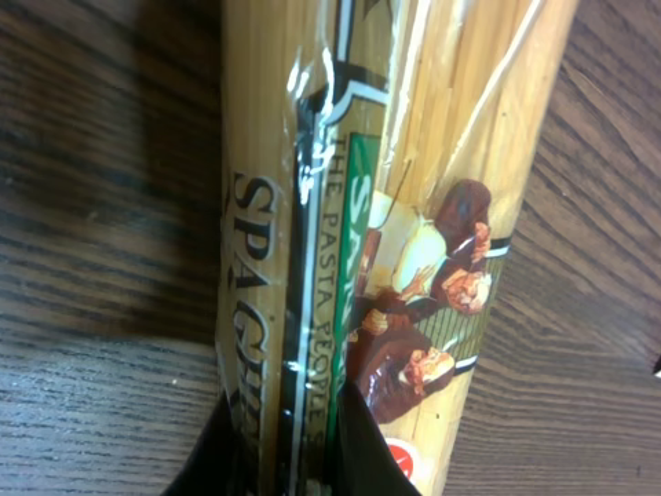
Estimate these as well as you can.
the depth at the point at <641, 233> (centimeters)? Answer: approximately 18.2 cm
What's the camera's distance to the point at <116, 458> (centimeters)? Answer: approximately 10.5 cm
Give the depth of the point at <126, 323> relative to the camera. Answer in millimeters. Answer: approximately 95 mm
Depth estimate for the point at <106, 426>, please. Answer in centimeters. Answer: approximately 10.1 cm
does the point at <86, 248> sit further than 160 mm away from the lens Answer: no
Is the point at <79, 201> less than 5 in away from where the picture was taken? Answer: yes
